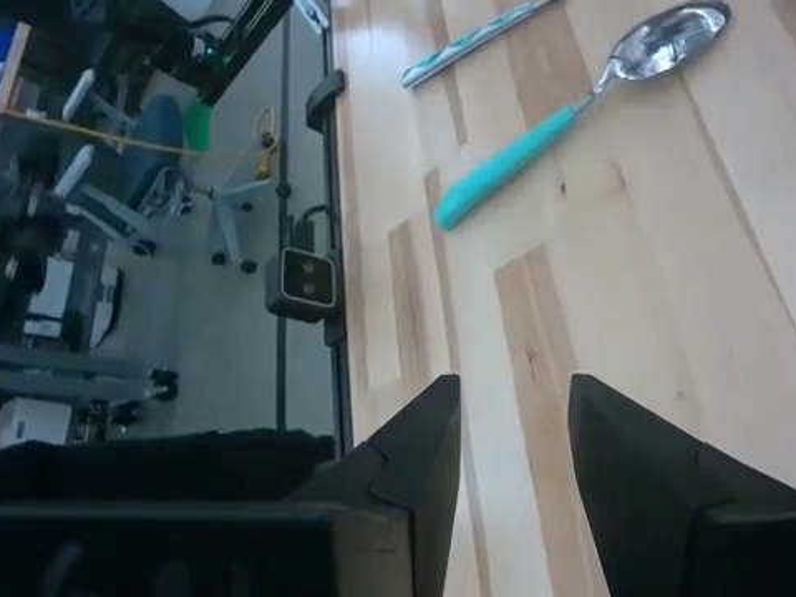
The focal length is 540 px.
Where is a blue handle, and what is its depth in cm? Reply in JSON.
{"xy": [506, 163], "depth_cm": 31.1}
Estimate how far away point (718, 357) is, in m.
0.218
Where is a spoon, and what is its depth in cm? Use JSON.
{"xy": [677, 33], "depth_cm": 25.9}
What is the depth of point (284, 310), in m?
0.381
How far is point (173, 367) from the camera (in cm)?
279.7
